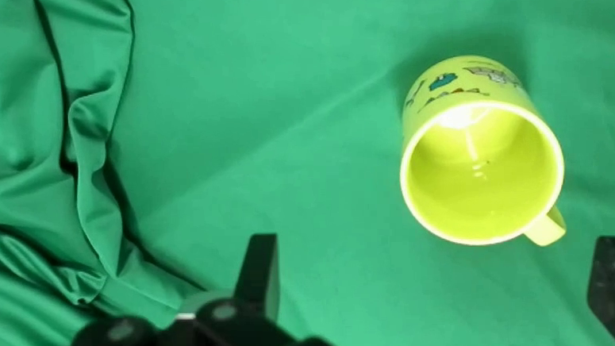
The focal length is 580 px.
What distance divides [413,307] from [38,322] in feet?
1.031

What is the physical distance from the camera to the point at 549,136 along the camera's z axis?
0.296 meters

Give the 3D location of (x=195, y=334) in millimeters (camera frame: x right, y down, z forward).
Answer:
(-21, 31, 111)

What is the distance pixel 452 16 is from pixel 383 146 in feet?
0.326

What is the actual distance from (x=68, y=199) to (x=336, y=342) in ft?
0.808

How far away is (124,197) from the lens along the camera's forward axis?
46.2 centimetres

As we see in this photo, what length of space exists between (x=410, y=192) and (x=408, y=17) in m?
0.121

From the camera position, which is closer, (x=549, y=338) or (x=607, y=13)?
(x=607, y=13)

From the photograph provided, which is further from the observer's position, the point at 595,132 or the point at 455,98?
the point at 595,132

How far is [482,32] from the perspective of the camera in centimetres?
36.9

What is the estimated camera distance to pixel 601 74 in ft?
1.216

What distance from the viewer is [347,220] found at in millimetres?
443

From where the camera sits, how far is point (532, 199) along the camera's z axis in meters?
0.324

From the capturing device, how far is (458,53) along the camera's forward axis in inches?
14.89

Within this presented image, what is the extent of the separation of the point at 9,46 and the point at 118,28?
69 millimetres

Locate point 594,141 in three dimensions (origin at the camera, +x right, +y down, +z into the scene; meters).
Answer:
(0.195, -0.021, 0.390)

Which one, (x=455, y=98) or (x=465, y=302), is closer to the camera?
(x=455, y=98)

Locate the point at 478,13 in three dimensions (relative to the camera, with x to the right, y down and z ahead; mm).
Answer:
(108, -100, 365)

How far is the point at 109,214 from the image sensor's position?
0.434 m

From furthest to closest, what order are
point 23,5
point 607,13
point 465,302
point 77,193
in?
point 465,302
point 77,193
point 23,5
point 607,13

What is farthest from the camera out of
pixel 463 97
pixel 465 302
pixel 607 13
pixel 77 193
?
pixel 465 302

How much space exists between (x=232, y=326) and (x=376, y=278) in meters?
0.365

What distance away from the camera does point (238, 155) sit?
0.432 m
